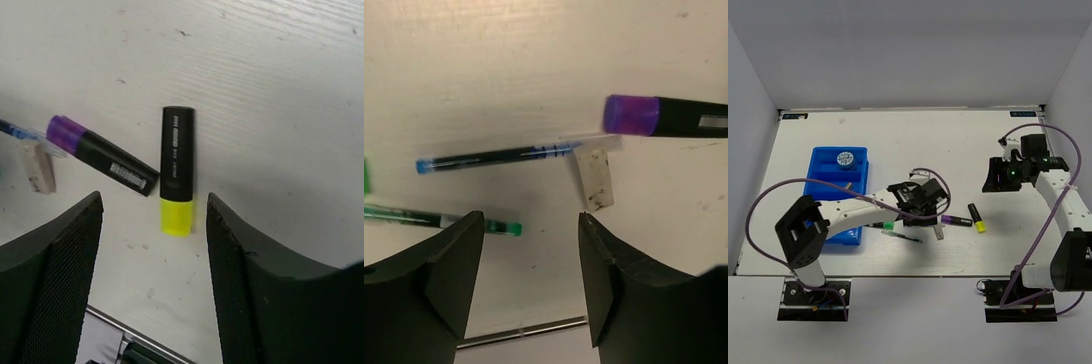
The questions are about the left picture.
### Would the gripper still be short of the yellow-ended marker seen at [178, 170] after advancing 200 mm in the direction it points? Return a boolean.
false

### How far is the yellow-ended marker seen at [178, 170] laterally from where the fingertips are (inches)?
right 0.5 in

